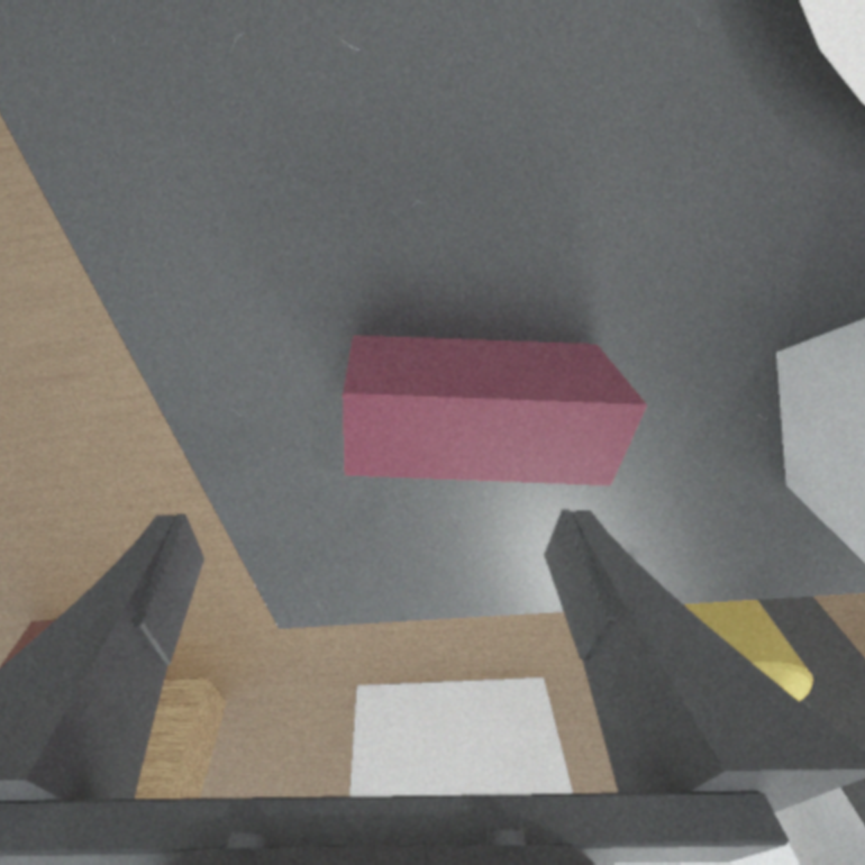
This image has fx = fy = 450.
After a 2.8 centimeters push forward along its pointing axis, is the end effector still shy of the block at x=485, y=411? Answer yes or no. yes
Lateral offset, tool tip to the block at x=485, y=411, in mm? right: 41 millimeters
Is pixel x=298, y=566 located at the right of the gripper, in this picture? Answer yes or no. no
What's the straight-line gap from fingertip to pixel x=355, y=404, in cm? 6.5 centimeters
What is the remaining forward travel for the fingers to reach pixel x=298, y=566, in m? 0.105 meters
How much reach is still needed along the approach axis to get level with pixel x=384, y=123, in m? 0.119 meters
